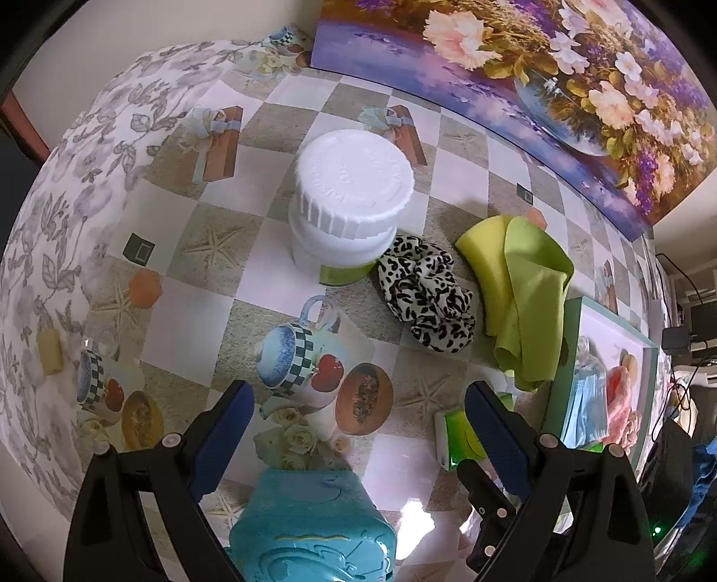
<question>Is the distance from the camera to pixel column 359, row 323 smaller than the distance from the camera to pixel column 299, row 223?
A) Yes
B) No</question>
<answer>B) No</answer>
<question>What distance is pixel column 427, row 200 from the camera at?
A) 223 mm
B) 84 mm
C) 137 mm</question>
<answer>A) 223 mm</answer>
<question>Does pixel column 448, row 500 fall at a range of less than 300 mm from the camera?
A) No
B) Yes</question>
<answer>B) Yes</answer>
